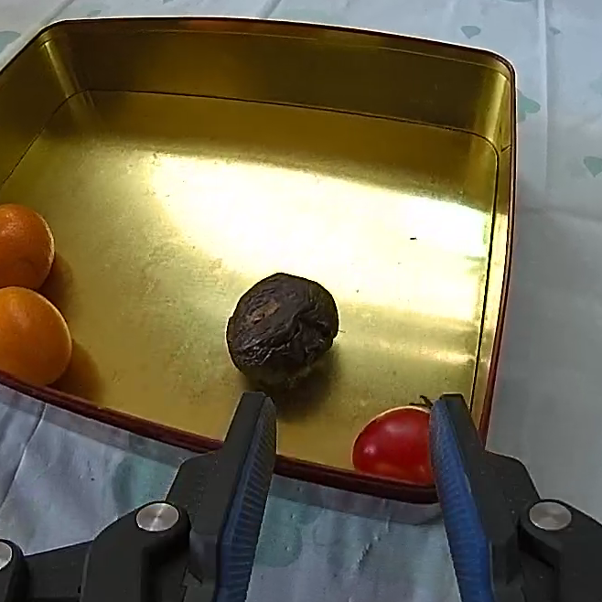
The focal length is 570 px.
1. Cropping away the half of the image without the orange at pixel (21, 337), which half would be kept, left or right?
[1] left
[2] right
1
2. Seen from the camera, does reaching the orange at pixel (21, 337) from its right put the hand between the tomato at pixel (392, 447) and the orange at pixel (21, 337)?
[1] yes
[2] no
1
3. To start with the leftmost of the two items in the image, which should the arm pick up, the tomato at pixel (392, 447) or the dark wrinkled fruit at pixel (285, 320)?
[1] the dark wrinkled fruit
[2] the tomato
1
